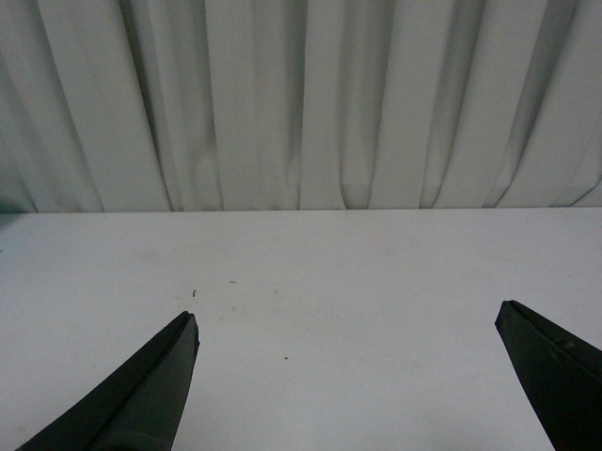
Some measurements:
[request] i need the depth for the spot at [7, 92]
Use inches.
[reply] 22 in
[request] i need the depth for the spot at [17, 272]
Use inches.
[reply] 22 in
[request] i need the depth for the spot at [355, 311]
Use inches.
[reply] 19 in
